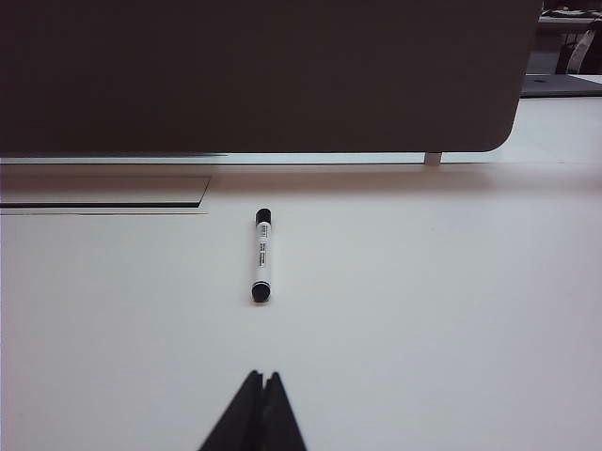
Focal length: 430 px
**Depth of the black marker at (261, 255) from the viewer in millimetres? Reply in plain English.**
By my estimate, the black marker at (261, 255) is 389mm from the camera.

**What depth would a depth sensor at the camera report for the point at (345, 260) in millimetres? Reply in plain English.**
The point at (345, 260) appears at a camera distance of 409mm.

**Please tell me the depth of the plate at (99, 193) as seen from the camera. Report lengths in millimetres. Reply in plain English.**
Along the camera's viewing axis, the plate at (99, 193) is 536mm out.

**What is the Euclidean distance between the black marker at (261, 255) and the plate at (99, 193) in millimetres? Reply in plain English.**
Going straight from the black marker at (261, 255) to the plate at (99, 193) covers 271mm.

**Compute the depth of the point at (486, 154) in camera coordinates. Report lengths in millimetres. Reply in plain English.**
The z-distance from the camera to the point at (486, 154) is 673mm.

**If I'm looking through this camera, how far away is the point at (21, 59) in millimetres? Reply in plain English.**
The depth of the point at (21, 59) is 526mm.

